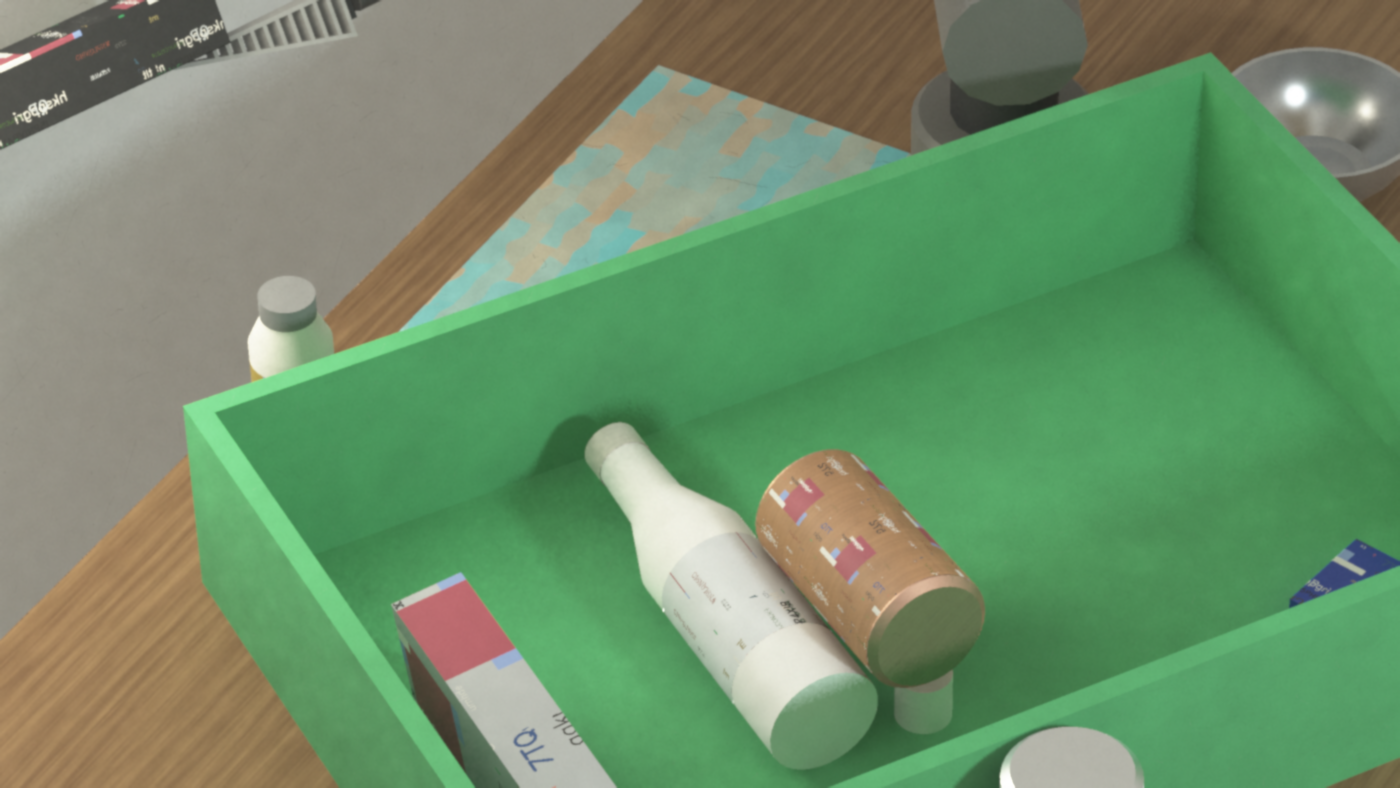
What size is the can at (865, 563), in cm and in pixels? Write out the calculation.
True span ≈ 13.2 cm
Edge pixels: (783, 471), (956, 665)
Apparent span = √((956 − 783)² + (665 − 471)²) = 260 px
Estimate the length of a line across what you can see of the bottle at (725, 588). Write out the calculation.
True span ≈ 5.9 cm
Edge pixels: (676, 628), (768, 555)
Apparent span = √((768 − 676)² + (628 − 555)²) = 117 px
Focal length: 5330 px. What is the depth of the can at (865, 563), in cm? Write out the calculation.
Depth = focal length × true span / apparent span = 5330 × 13.2 / 260 = 270.6 cm
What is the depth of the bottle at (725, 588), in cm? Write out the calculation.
Depth = focal length × true span / apparent span = 5330 × 5.9 / 117 = 268.8 cm
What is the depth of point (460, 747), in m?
2.578
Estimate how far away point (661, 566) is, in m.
2.670
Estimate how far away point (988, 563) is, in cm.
273.4
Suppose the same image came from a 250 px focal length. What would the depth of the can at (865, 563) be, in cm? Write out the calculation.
Depth = focal length × true span / apparent span = 250 × 13.2 / 260 = 12.7 cm
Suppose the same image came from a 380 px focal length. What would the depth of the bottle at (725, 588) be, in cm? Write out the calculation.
Depth = focal length × true span / apparent span = 380 × 5.9 / 117 = 19.2 cm
